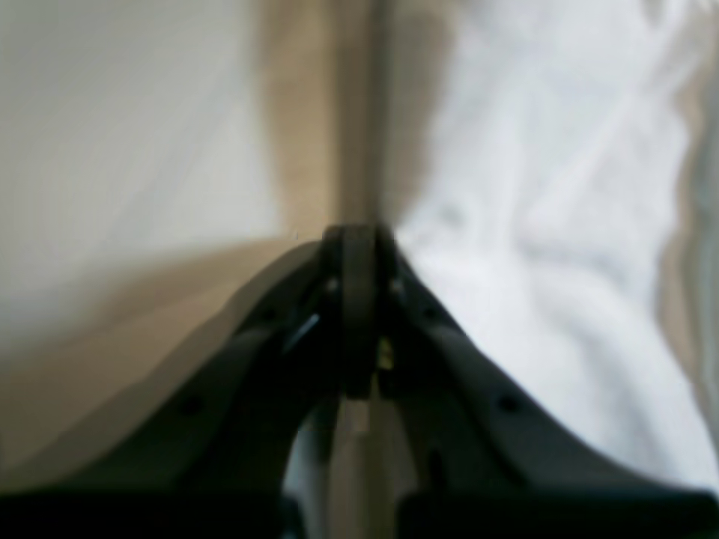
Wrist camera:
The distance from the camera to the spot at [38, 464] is 99 millimetres.
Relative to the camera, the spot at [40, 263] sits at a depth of 101 millimetres.
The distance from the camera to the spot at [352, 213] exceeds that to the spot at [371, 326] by 28 millimetres.
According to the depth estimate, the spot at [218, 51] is 120 millimetres from the camera.
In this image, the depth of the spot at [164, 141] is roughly 113 millimetres.
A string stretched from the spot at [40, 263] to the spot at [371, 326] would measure 85 millimetres.
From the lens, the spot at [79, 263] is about 104 millimetres away.
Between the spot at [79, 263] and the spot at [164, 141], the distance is 40 millimetres.
